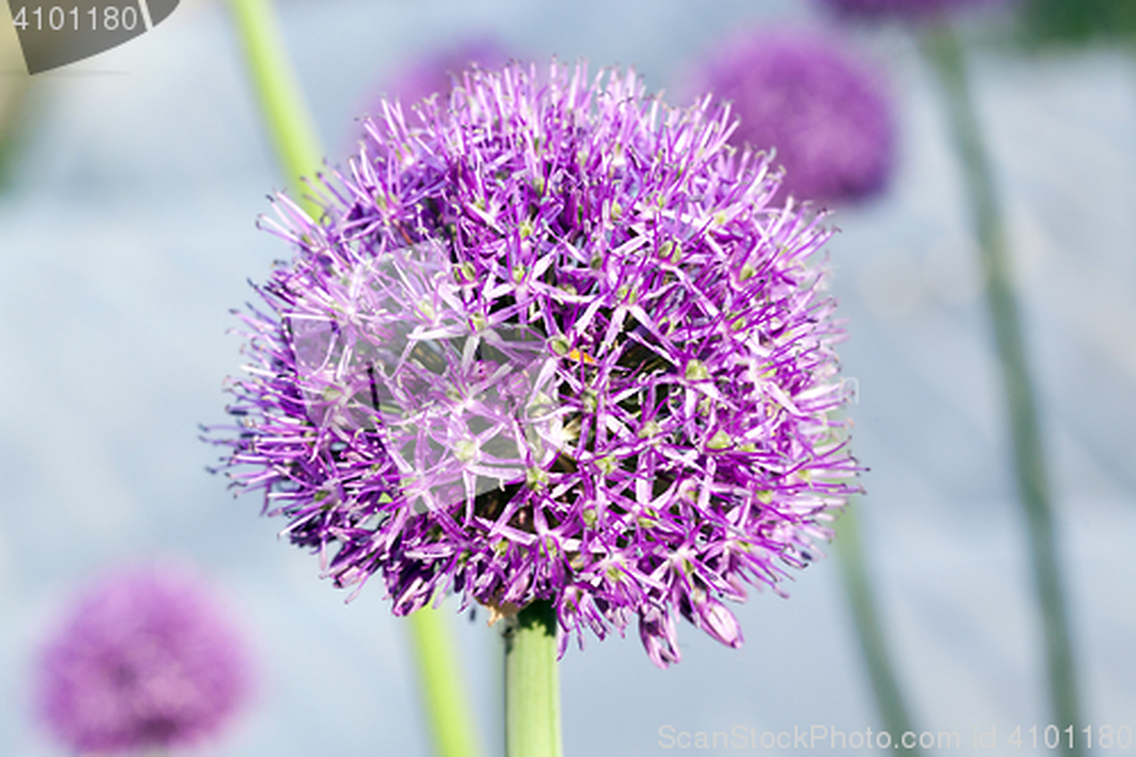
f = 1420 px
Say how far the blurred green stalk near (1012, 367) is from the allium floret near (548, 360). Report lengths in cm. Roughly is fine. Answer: Roughly 25 centimetres
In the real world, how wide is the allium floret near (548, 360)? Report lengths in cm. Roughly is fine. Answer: Roughly 10 centimetres
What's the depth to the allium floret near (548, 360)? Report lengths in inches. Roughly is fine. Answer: Roughly 10 inches
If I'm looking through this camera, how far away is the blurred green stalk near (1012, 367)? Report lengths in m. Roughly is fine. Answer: Roughly 0.47 metres
